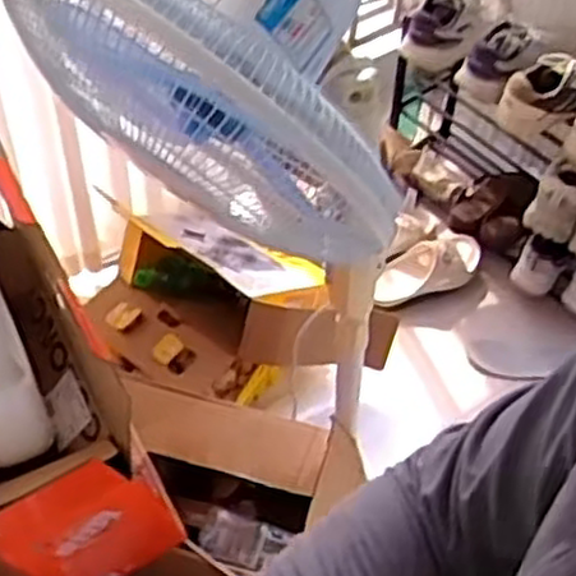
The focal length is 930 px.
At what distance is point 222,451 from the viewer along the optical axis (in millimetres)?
1302

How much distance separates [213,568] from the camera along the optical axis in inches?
47.91

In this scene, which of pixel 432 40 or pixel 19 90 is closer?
pixel 19 90

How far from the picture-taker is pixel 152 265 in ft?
5.32

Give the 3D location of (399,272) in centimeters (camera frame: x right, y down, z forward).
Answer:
(21.3, -2.9, 177.2)

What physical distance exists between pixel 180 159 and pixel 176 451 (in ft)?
1.50

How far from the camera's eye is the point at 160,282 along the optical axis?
1641 millimetres

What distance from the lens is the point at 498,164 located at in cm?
209.1

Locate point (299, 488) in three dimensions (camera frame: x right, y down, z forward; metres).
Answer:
(0.016, 0.277, 1.270)

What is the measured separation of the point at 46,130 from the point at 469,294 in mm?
827

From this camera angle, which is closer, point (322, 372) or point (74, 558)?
point (74, 558)

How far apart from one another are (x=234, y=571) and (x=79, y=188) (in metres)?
0.77

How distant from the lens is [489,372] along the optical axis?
1720mm

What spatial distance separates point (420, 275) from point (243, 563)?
76.7 centimetres

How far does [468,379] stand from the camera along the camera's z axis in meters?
1.74

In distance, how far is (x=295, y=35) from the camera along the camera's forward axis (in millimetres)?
834

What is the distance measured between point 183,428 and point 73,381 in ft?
0.81

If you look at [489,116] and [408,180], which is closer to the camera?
[489,116]

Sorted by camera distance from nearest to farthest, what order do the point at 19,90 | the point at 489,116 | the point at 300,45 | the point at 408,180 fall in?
the point at 300,45 → the point at 19,90 → the point at 489,116 → the point at 408,180

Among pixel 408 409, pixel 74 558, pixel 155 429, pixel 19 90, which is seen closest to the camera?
pixel 74 558

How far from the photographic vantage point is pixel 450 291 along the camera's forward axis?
1.79 m

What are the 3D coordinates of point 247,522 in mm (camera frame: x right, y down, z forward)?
(-55, 317, 1241)

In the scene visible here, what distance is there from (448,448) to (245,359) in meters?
1.18
